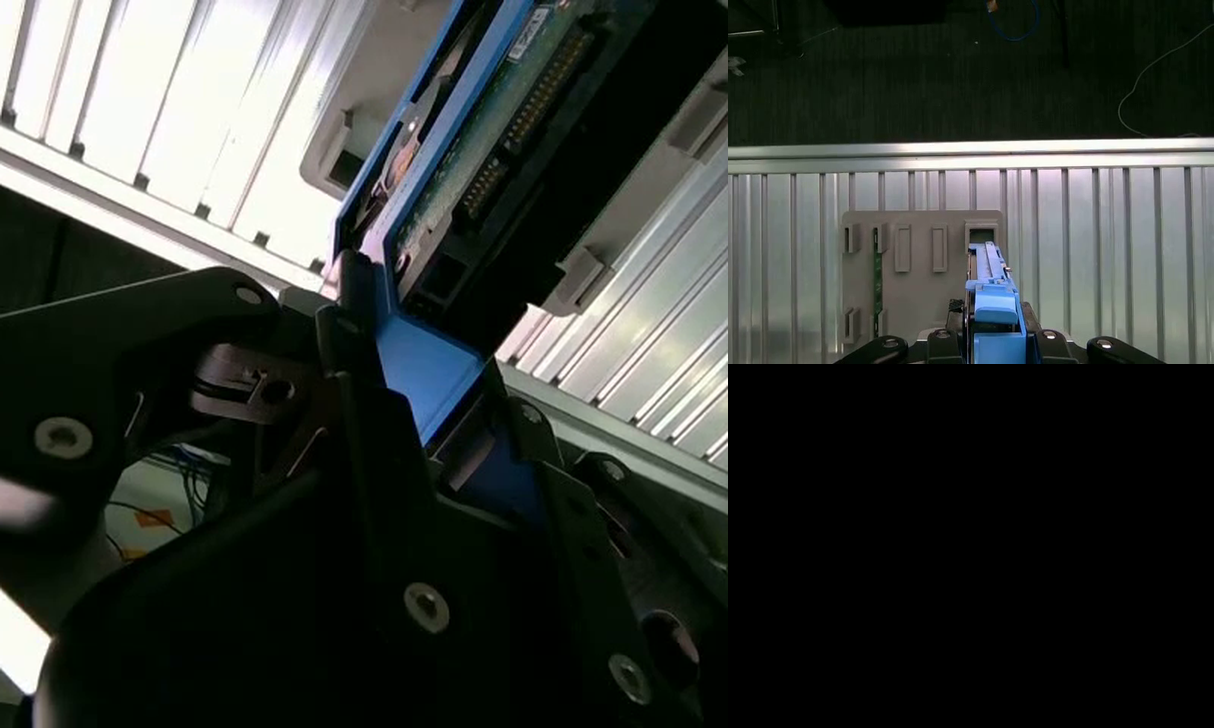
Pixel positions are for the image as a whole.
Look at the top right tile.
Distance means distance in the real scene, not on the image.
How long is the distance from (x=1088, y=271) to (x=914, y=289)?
0.224m

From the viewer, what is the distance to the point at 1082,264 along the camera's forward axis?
0.387m

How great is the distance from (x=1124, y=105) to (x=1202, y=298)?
1.013 meters

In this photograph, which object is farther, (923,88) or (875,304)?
(923,88)

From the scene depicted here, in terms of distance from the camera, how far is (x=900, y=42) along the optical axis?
1.237m

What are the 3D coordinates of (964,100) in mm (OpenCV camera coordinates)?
(-27, -350, 1229)

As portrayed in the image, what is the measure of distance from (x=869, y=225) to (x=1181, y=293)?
41.1 centimetres

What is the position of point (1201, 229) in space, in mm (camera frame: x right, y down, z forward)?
(300, 56, 385)

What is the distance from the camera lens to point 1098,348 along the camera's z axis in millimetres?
98

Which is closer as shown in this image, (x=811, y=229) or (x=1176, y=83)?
(x=811, y=229)

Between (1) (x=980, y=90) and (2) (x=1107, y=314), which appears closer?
(2) (x=1107, y=314)

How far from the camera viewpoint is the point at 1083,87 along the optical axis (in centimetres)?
121.9

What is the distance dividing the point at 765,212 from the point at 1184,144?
556mm

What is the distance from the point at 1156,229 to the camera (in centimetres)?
38.6

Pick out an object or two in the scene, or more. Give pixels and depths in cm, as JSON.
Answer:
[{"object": "blue rail", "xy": [993, 307], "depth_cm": 11.7}]

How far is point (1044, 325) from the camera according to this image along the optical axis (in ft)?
1.268

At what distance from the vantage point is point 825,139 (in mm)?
1239

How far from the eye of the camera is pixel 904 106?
4.049ft
